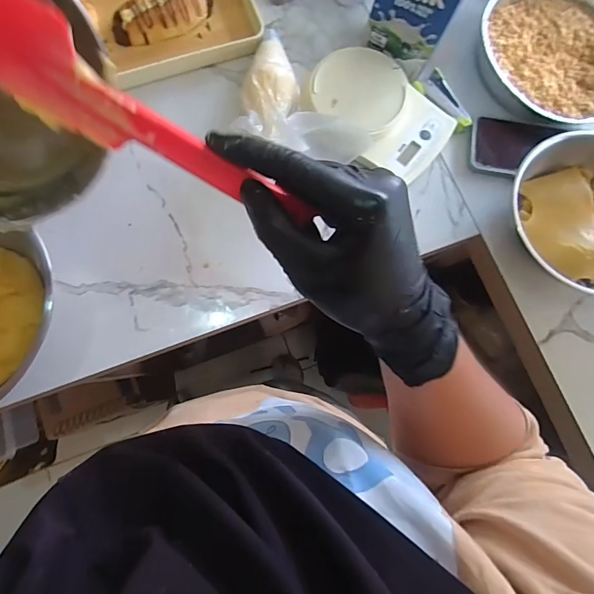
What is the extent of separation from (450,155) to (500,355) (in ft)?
1.45

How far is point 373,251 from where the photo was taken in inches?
7.45

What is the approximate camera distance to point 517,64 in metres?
0.55

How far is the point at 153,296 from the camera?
467 millimetres

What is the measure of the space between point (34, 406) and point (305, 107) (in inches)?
30.65

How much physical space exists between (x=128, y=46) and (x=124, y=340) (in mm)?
403

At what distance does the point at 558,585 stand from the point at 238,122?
456 millimetres

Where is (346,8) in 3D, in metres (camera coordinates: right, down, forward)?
(0.068, -0.422, 0.554)

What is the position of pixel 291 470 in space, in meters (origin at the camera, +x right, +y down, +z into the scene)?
(-0.005, 0.083, 0.200)

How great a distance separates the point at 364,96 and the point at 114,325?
417mm

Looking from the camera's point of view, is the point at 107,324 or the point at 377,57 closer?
the point at 107,324

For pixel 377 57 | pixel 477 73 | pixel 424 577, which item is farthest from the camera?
pixel 477 73

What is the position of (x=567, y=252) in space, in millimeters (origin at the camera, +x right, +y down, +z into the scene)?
(296, -54, 471)

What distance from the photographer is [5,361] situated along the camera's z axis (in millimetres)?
400

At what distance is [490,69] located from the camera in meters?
0.54

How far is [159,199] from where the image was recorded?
48.4 centimetres

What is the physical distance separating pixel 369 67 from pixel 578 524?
0.50 m

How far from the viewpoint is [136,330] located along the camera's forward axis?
0.46m

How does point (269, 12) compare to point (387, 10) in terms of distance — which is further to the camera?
point (269, 12)

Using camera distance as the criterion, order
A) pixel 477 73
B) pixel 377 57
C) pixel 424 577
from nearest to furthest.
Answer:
pixel 424 577 < pixel 377 57 < pixel 477 73

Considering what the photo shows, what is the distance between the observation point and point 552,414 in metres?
0.54

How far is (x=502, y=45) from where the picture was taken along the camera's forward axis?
0.55m

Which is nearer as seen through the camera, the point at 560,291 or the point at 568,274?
the point at 568,274
